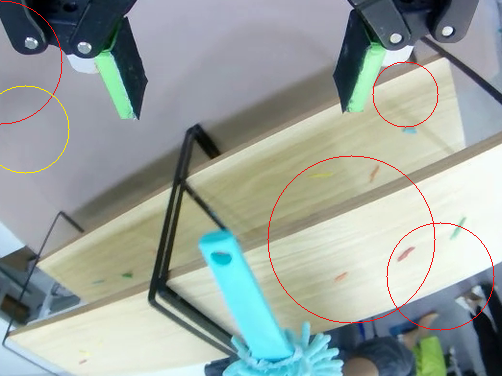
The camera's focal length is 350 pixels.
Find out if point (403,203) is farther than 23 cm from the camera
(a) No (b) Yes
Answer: (b) Yes
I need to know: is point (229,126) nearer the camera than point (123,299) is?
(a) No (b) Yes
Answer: (a) No
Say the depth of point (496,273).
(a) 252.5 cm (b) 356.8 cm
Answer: (a) 252.5 cm
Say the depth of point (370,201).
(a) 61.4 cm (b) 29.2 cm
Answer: (b) 29.2 cm
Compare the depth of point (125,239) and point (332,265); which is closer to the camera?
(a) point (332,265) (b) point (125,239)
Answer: (a) point (332,265)
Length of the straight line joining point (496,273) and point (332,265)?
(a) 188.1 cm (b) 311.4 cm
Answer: (b) 311.4 cm
